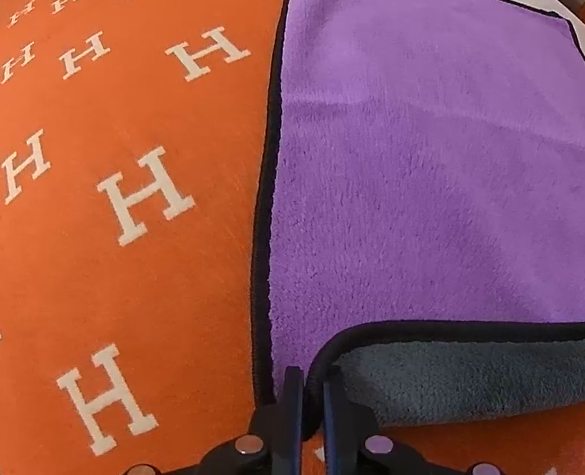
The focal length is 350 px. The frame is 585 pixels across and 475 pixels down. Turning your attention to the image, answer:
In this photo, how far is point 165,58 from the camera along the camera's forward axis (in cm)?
20.6

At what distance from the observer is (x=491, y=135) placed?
0.171m

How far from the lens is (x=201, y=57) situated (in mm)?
203

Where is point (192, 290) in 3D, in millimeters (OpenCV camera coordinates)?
(-46, 23, 152)

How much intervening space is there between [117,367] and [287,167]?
0.411ft

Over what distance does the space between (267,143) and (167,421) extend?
5.56 inches

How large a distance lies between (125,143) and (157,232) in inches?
2.59

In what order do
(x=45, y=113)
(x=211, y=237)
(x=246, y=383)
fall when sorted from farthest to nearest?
(x=45, y=113), (x=211, y=237), (x=246, y=383)

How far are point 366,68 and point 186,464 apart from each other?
0.751 ft

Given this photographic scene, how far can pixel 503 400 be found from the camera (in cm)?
10.8

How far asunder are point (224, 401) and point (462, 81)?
22.4 centimetres

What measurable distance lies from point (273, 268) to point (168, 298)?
0.169 ft

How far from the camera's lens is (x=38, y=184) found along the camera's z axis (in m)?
0.179

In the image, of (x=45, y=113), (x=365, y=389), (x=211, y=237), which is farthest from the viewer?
(x=45, y=113)

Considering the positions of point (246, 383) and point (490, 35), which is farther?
point (490, 35)

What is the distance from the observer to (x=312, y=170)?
0.164 m

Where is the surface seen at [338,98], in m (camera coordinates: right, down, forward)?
(0.024, -0.076, 0.177)

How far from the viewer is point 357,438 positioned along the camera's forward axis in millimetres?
72

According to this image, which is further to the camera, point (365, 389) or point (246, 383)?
point (246, 383)

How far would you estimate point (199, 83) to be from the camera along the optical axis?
19.4cm

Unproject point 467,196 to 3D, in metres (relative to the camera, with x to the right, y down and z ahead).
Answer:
(0.086, -0.023, 0.157)

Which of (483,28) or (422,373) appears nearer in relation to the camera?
(422,373)

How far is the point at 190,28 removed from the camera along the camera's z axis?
0.217 m
